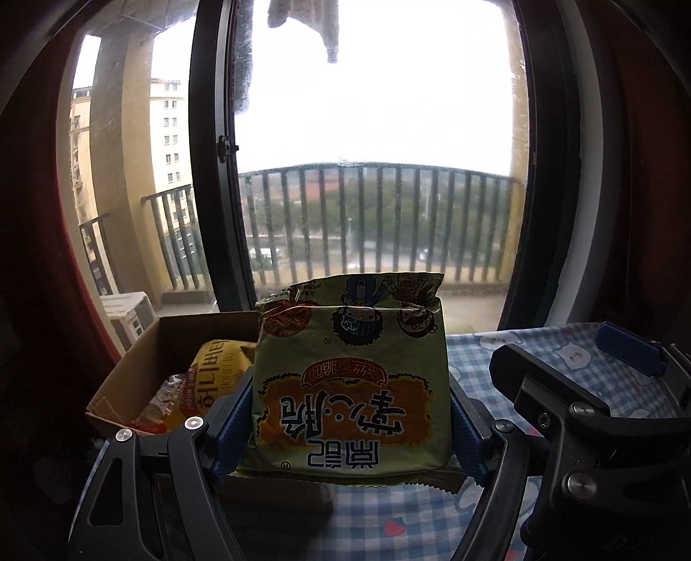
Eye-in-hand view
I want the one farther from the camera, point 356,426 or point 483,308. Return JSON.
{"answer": "point 483,308"}
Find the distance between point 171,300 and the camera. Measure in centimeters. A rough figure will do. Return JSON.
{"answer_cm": 210}
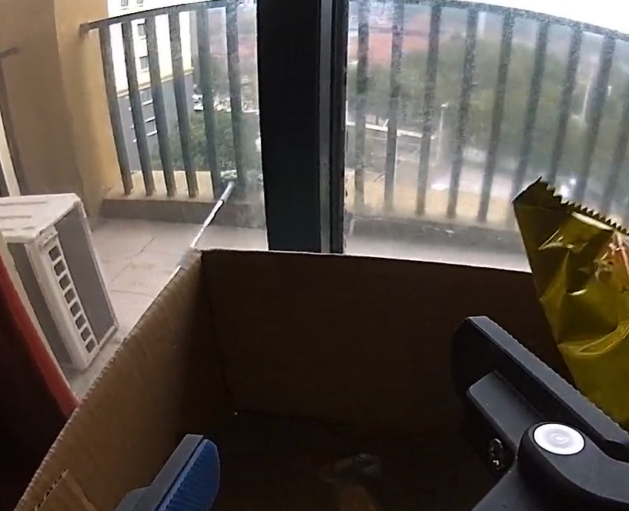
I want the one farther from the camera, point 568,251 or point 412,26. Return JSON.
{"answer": "point 412,26"}
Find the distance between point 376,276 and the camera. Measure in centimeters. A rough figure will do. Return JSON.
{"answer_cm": 25}
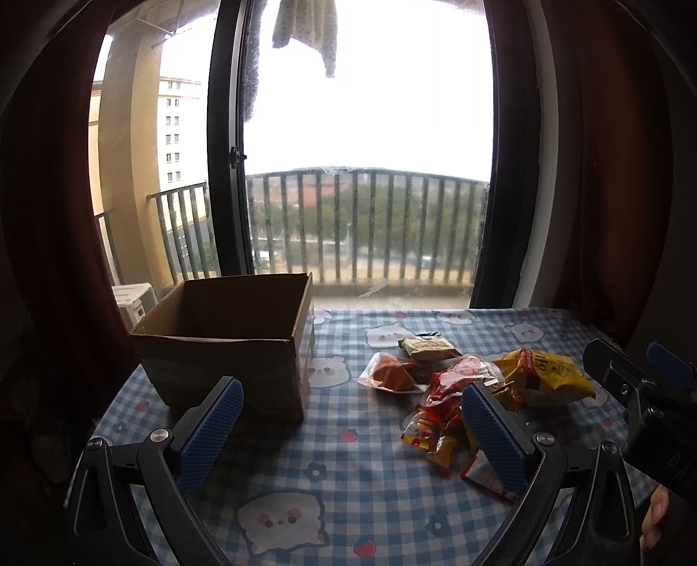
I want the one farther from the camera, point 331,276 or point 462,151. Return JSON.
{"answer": "point 331,276"}
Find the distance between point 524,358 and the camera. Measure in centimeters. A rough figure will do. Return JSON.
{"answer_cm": 33}
